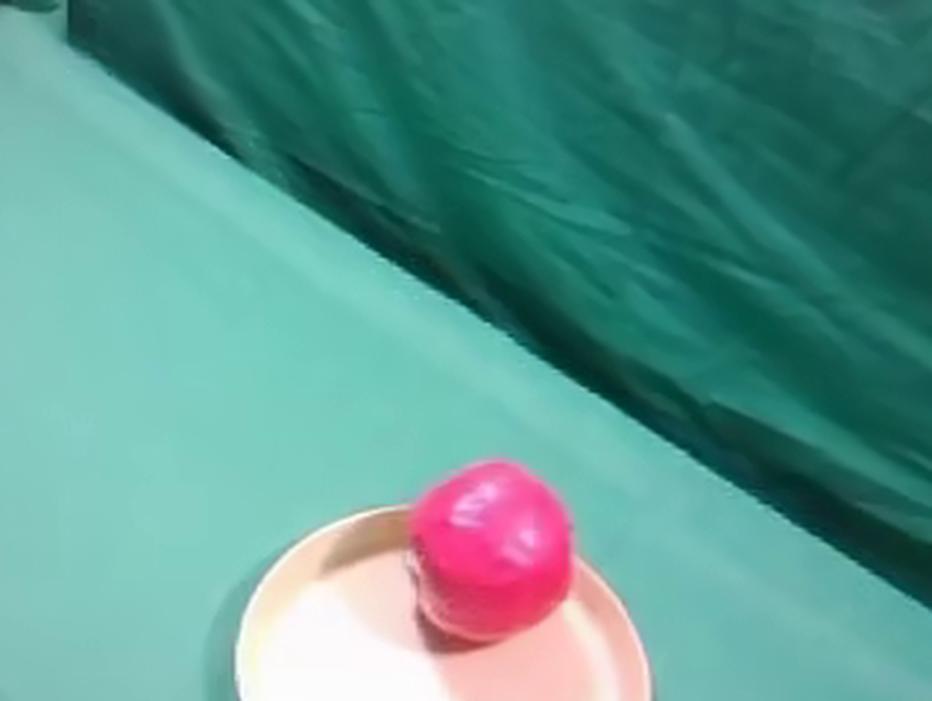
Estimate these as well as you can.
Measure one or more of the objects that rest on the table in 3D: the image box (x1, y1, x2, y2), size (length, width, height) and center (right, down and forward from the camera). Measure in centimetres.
red round object: [410, 460, 574, 642]; [6.8, 6.1, 8.5]; [0.7, 10.5, 64.4] cm

